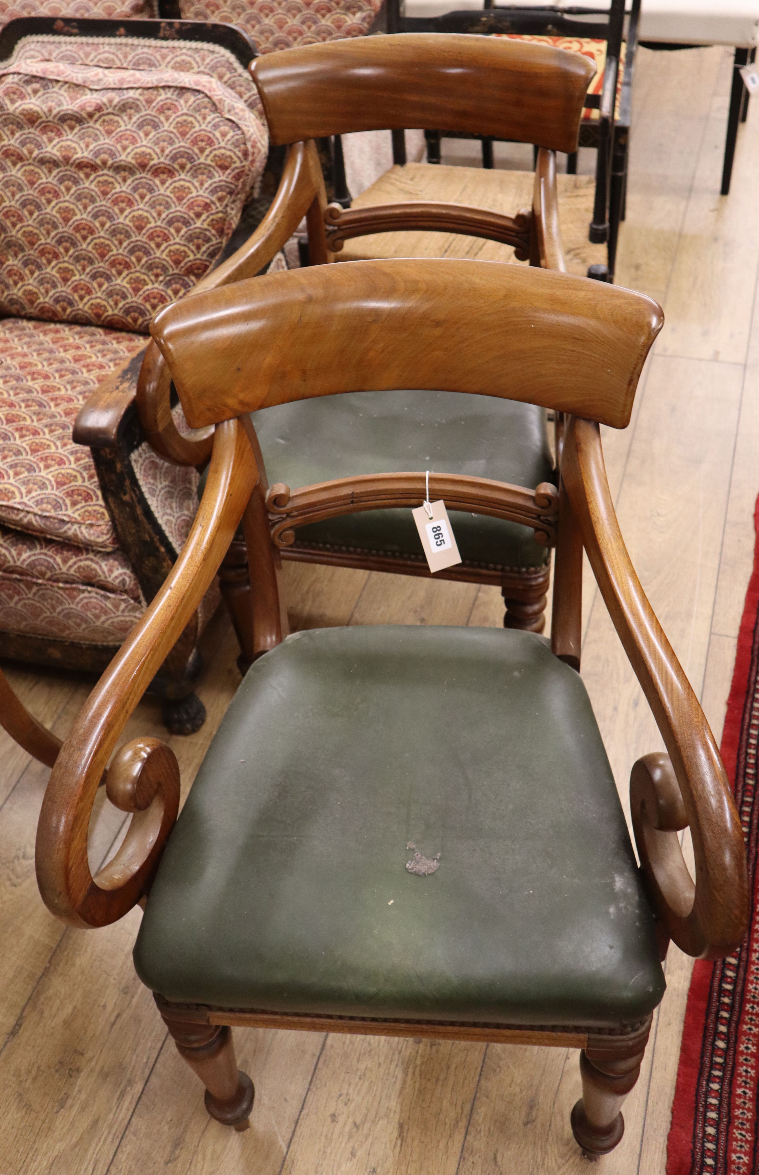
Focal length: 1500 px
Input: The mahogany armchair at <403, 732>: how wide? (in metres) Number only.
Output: 0.58
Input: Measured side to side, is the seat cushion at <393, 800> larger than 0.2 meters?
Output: yes
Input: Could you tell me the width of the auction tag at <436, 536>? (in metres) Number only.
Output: 0.03
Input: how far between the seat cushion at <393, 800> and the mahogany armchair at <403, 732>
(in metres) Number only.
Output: 0.08
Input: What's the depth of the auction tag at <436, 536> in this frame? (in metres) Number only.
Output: 1.54
